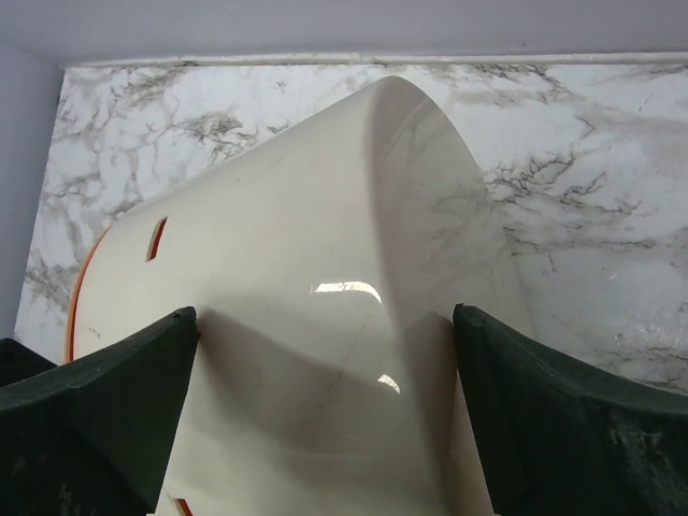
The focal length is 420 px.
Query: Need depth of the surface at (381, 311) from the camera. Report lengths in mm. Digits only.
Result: 115
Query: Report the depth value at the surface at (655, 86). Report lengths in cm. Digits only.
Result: 30.1
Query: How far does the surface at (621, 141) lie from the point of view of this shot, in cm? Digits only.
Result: 30.8
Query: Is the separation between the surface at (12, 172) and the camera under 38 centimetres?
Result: no
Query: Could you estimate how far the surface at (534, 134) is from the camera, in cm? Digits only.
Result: 33.8
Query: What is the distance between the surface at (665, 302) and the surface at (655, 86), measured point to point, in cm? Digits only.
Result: 15.6
